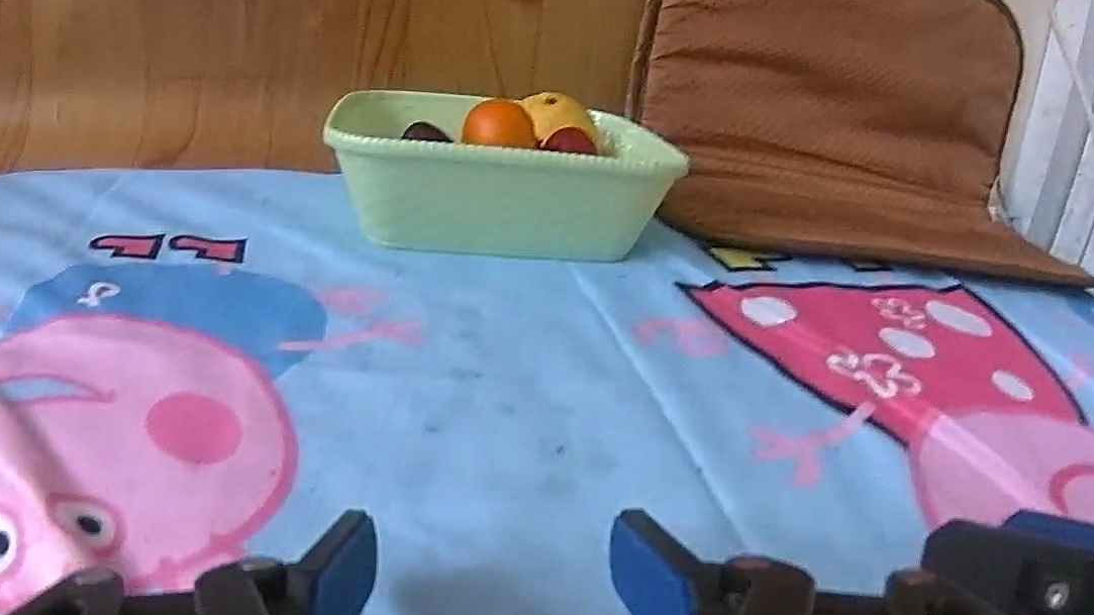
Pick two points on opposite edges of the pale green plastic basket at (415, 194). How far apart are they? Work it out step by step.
Physical span ≈ 14.9 cm
Opposite edges: (340, 164), (667, 190)
Span in pixels = √((667 - 340)² + (190 - 164)²) = 328 px
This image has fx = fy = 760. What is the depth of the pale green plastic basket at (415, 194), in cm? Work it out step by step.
Depth = focal length × physical span / span in pixels = 760 × 14.9 / 328 = 34.5 cm
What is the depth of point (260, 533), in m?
0.178
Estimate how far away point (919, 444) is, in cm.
24.2
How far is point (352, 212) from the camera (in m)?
0.378
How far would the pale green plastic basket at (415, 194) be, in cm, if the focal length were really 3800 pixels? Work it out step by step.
Depth = focal length × physical span / span in pixels = 3800 × 14.9 / 328 = 172.6 cm
